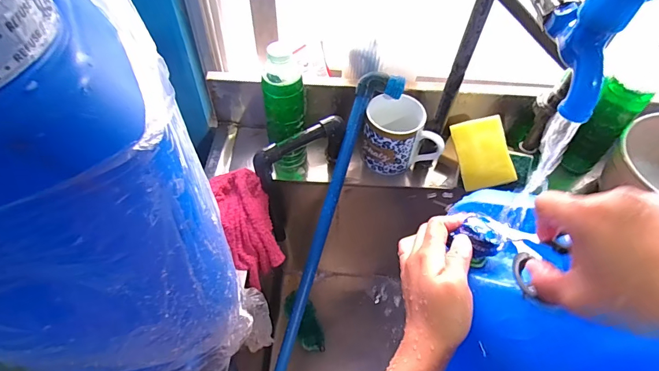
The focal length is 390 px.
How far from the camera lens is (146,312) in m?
0.259

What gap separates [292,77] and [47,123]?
15.78 inches

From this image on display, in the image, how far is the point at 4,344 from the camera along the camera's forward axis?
0.708ft

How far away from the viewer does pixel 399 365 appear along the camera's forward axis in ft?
1.035

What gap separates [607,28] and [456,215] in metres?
0.189

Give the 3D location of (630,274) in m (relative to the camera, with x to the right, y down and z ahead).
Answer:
(0.166, 0.049, 0.214)

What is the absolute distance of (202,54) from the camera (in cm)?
64.7

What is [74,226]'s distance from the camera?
0.191 metres

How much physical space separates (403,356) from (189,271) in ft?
0.605

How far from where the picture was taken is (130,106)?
194 millimetres

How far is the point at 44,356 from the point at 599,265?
334 mm

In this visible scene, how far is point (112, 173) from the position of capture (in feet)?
0.626

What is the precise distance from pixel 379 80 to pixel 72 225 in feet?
1.552

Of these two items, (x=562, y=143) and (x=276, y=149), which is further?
(x=276, y=149)

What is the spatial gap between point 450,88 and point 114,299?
0.449m

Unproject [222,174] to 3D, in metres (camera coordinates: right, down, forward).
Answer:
(-0.174, -0.018, 0.631)

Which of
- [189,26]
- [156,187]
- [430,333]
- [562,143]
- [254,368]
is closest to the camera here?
[156,187]

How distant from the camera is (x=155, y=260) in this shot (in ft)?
0.775

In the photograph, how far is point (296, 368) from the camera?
0.784m

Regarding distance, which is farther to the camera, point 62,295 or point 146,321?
point 146,321

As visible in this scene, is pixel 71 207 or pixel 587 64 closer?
pixel 71 207

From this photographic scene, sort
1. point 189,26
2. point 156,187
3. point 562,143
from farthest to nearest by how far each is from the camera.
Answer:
point 189,26, point 562,143, point 156,187

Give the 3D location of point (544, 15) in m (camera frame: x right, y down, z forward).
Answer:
(0.157, -0.124, 0.284)
